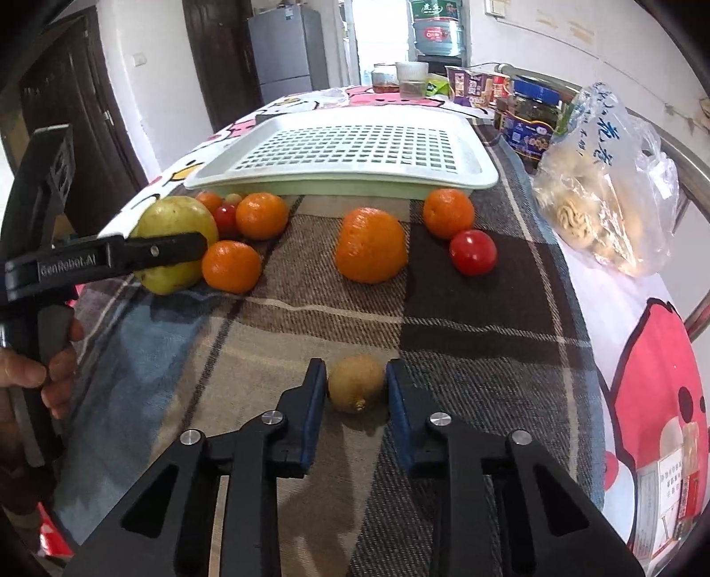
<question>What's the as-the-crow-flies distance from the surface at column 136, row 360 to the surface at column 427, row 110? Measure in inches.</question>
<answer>It comes to 18.3 in.</answer>
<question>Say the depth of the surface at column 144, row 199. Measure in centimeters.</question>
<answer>I'd estimate 34.3 cm.</answer>
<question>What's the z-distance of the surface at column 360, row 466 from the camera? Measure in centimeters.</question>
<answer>10.2 cm or so.</answer>
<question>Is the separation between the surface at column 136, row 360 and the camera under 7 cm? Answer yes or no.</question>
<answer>No</answer>
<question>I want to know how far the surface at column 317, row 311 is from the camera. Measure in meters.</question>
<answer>The depth is 0.157 m.</answer>
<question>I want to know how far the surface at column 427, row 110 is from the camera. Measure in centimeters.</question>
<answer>I'd say 33.6 cm.</answer>
